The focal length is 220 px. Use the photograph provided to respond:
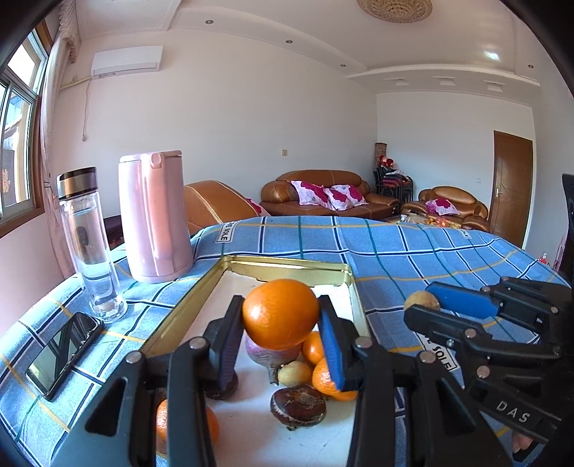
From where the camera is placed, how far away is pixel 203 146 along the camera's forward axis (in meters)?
2.177

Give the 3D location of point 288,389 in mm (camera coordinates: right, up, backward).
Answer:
(6, -112, -145)

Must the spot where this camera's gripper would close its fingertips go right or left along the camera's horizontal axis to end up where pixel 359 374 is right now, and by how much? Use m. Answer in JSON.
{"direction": "right", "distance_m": 0.028}

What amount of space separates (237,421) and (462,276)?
0.458 meters

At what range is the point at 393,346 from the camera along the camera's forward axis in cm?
21.1

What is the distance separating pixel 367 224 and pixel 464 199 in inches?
142.80

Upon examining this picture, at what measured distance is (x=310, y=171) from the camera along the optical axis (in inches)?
115.74

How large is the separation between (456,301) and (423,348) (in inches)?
5.10

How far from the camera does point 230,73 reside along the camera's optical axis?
2.005 meters

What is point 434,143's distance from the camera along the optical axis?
303.7 centimetres

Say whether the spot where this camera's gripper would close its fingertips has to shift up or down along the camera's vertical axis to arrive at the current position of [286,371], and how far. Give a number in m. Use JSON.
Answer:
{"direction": "down", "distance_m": 0.073}

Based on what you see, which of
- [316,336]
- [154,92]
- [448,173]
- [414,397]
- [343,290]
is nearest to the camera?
[414,397]

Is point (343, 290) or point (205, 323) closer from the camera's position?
point (205, 323)

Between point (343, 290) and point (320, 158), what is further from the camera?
point (320, 158)

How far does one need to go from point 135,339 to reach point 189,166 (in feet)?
7.669

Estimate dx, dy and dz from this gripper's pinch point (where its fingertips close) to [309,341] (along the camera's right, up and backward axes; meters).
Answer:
(0.027, -0.054, -0.059)

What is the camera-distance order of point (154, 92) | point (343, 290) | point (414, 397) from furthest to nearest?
point (154, 92) > point (343, 290) > point (414, 397)

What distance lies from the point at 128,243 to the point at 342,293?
369mm

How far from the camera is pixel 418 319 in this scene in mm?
109

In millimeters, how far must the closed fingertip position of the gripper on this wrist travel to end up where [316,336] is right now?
88

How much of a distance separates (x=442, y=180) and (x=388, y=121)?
1657 mm

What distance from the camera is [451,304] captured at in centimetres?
11.5

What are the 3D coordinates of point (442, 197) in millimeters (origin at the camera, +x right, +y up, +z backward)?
(2734, 808, -2896)

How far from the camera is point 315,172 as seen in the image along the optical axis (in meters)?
2.976

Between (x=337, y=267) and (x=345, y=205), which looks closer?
(x=337, y=267)

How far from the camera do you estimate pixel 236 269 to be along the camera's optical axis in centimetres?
34.1

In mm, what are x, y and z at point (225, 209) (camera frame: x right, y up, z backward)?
(-321, 209, -1246)
